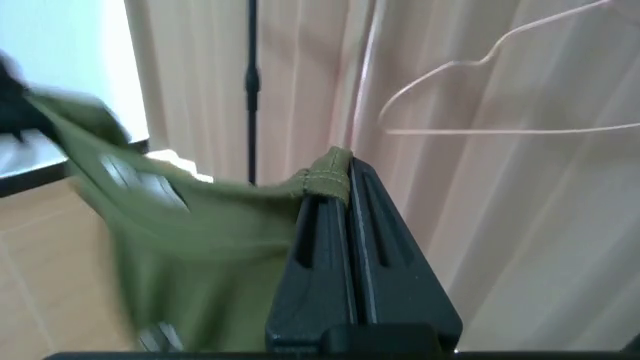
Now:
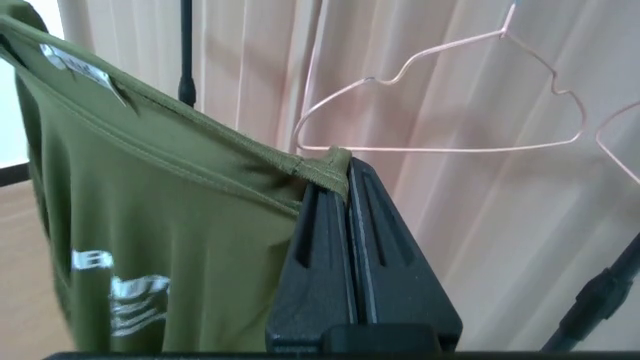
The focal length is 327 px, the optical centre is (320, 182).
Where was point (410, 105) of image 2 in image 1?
[475, 85]
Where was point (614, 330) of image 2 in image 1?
out of view
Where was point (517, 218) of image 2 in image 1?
[593, 205]
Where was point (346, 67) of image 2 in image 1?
[406, 47]
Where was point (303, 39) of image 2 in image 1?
[361, 20]
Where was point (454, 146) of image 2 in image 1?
[523, 127]
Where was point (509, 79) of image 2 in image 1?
[594, 54]
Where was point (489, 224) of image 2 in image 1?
[559, 210]
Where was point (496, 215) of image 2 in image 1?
[568, 201]
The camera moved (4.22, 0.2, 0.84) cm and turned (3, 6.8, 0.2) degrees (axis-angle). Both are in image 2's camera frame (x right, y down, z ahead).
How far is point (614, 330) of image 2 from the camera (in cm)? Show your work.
Match in image 1: out of view, so can't triangulate
Depth by eye ≈ 65.3 cm
